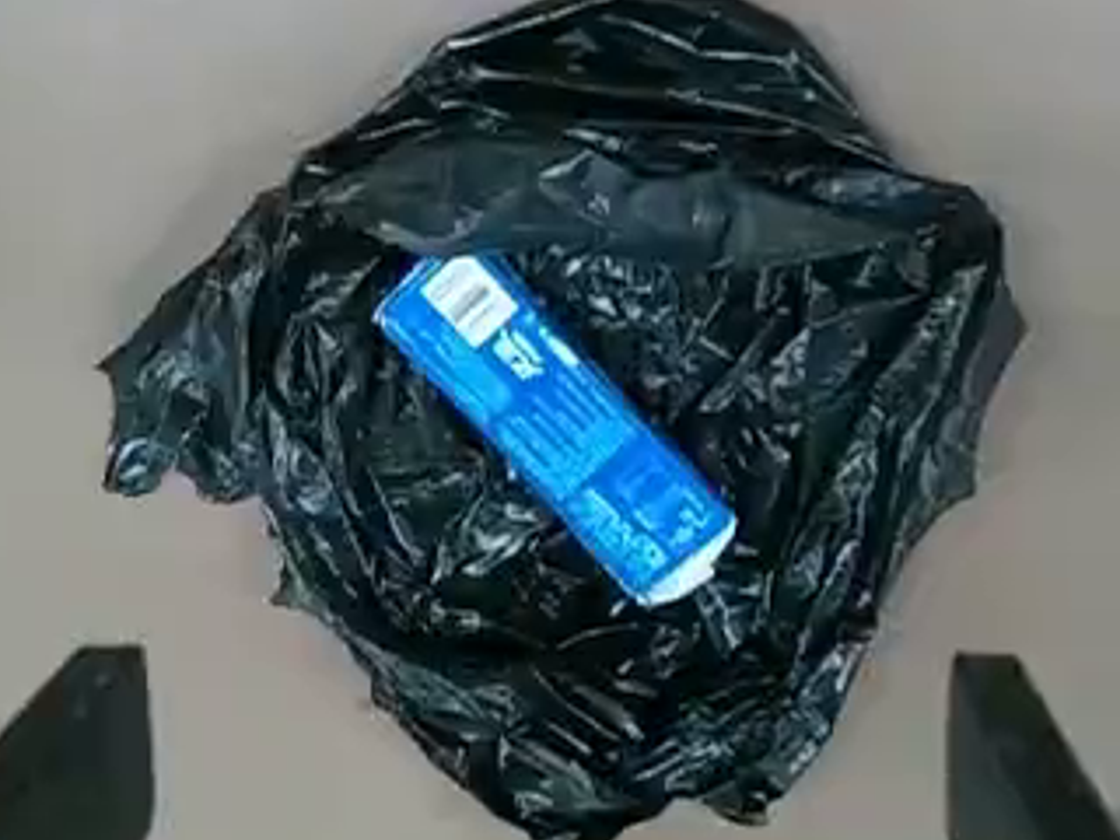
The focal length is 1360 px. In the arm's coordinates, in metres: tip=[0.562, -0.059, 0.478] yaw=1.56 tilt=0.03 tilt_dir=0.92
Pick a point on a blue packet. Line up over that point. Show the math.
Blue packet: at (463, 316)
Where the gripper would land: (602, 235)
Gap right in the picture ≈ -0.060 m
Gap up in the picture ≈ -0.045 m
Picture right, in the arm's axes = (cos(yaw), sin(yaw)) = (cos(1.56), sin(1.56)) = (0.011, 1.000)
Picture up, in the arm's axes = (-sin(yaw), cos(yaw)) = (-1.000, 0.011)
Move = gap right × picture right + gap up × picture up = -0.060 × (0.011, 1.000) + (-0.045) × (-1.000, 0.011) = (0.044, -0.060) m
Goal = tip + move = (0.562, -0.059) + (0.044, -0.060) = (0.606, -0.119) m
Length of the move = √(0.044² + (-0.060)²) = 0.074 m
Lined up to begin with (within 0.02 m)? 0.074 ≥ 0.02, so no
